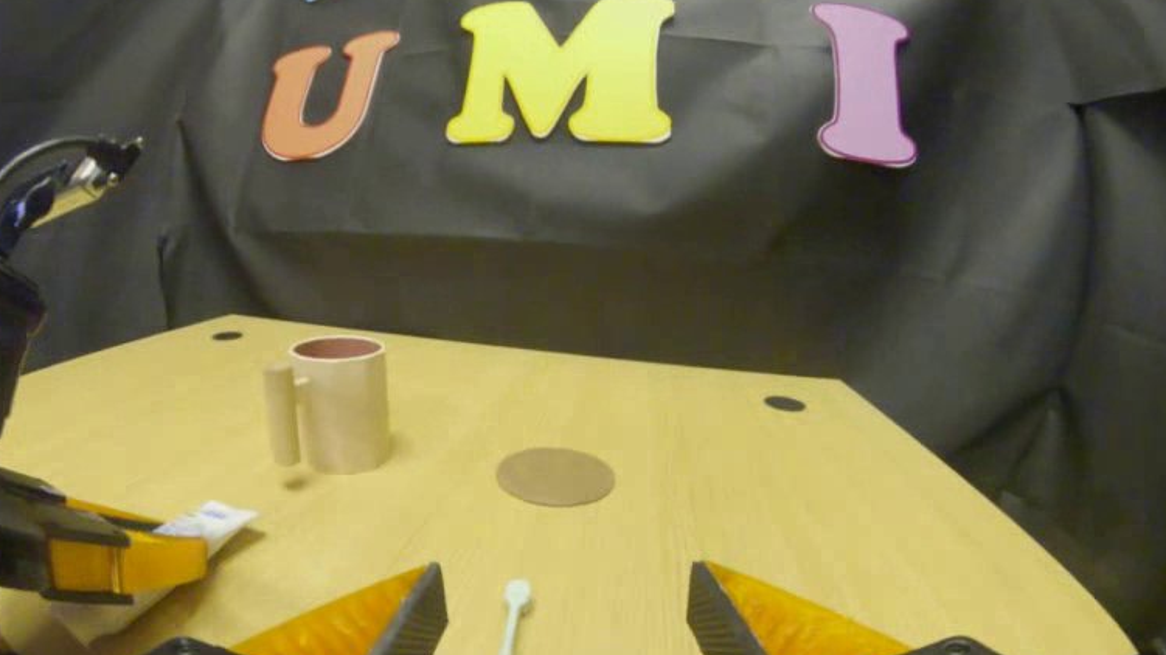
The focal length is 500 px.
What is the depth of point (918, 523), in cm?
29.9
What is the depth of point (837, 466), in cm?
40.6
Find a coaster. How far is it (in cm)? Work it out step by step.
Location: (555, 477)
Edge pixels: (497, 478), (615, 478)
Size in pixels = 615 - 497 = 118 px
Physical size: about 9.0 cm
Distance = focal length * physical size / size in pixels = 500 * 9.0 / 118 = 38.1 cm
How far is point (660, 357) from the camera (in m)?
0.736
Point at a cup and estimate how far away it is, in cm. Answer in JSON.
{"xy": [339, 402], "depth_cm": 31.3}
